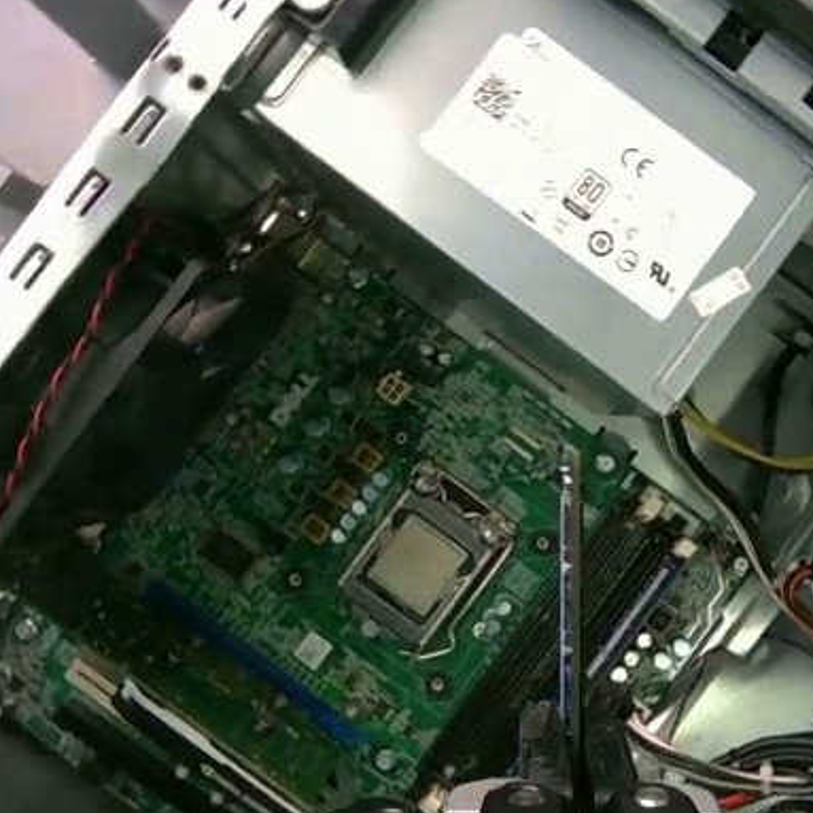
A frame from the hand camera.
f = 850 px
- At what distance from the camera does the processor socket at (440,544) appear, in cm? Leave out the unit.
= 35
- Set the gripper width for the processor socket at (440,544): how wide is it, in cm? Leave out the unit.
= 5
